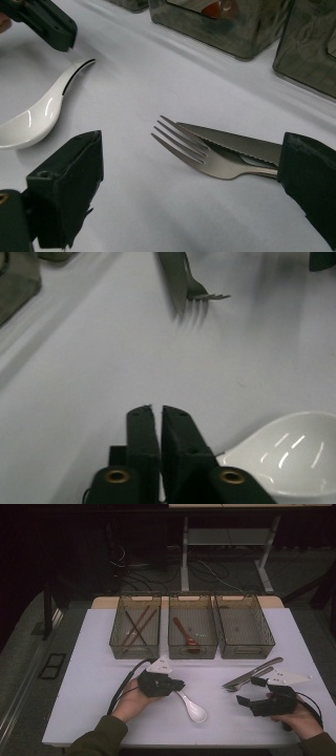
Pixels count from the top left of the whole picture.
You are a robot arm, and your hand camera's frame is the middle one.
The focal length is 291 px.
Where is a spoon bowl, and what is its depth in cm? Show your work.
Position in the image: (308, 452)
Edge pixels: (293, 413), (293, 496)
Apparent span = 496 - 413 = 83 px
Physical span ≈ 4.2 cm
Distance = focal length · physical span / apparent span = 291 · 4.2 / 83 = 14.7 cm
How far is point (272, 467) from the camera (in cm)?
13.8
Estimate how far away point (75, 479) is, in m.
0.14
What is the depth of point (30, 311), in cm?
19.4
